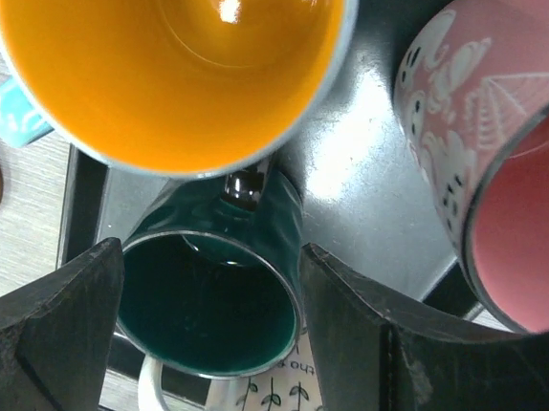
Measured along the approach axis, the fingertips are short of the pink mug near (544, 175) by four centimetres.
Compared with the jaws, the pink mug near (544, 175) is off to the right.
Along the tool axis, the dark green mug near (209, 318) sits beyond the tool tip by one centimetre.
